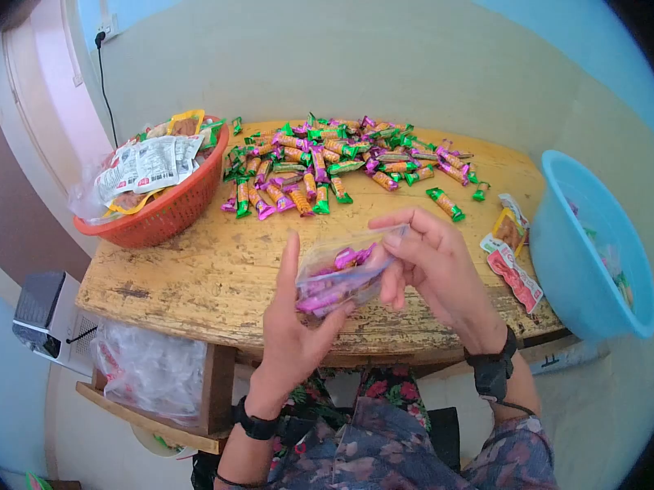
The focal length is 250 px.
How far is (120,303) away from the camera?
32.9 centimetres

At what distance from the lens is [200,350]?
1.207 feet

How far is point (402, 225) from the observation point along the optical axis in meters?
0.242

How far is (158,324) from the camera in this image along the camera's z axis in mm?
314

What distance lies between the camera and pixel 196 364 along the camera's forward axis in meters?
0.363

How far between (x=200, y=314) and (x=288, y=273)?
0.618 ft

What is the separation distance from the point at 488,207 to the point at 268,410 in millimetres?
583

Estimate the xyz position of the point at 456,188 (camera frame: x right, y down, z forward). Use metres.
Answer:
(0.300, -0.132, 0.518)

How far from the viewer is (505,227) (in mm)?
433

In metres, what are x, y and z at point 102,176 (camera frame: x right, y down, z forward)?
(-0.439, -0.142, 0.334)

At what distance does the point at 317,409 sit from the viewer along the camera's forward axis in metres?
0.467

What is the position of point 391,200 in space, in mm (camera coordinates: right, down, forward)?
(128, -88, 481)

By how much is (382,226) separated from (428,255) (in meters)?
0.056

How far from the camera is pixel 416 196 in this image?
1.612ft

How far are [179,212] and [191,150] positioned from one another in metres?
0.114

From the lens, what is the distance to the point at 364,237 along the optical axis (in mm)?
245

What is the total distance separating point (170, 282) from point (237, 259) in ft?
0.412
